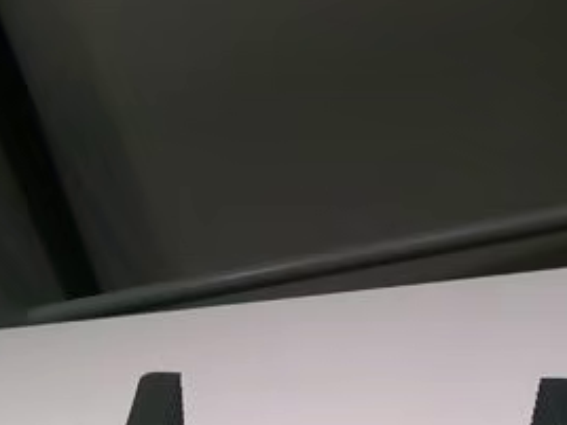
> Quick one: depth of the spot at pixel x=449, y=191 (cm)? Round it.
97 cm
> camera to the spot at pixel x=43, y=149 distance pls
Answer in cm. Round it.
102 cm
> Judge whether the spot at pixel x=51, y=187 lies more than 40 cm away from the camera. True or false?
True
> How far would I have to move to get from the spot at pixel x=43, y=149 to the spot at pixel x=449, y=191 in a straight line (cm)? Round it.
49 cm
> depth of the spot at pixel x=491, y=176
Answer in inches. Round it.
38 in
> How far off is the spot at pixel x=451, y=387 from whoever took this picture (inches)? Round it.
15 in
